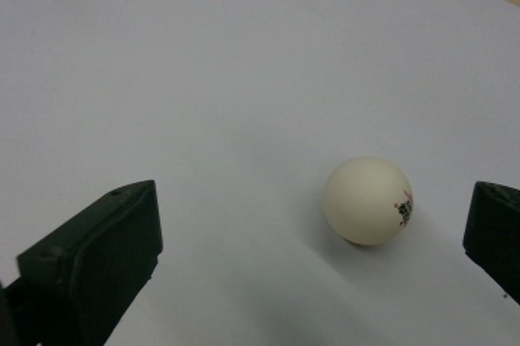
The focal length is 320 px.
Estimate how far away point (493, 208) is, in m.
0.080
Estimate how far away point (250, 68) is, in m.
0.205
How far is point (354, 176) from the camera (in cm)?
13.2
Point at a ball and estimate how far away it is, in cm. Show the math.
Position in the image: (369, 199)
Endpoints: (322, 201), (412, 201)
Apparent span = 412 - 322 = 90 px
Physical span ≈ 3.7 cm
Depth = focal length · physical span / apparent span = 320 · 3.7 / 90 = 13.2 cm
